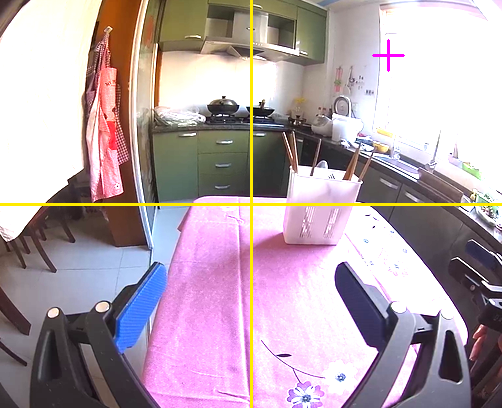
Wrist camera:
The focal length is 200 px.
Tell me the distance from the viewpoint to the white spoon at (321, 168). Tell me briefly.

It's about 40.2 centimeters away.

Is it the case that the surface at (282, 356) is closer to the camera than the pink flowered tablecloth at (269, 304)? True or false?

True

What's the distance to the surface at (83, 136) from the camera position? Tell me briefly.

It's roughly 79.9 centimeters from the lens.

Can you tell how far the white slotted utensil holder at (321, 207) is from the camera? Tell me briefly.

The depth is 37.9 centimeters.

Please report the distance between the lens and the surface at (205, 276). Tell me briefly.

32.9 centimeters from the camera.

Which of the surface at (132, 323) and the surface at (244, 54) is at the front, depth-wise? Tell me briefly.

The surface at (132, 323) is the nearer one.

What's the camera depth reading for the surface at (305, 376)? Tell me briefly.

Close to 17.9 centimeters.

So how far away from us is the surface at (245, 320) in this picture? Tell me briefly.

The camera is 25.8 centimeters from the surface at (245, 320).

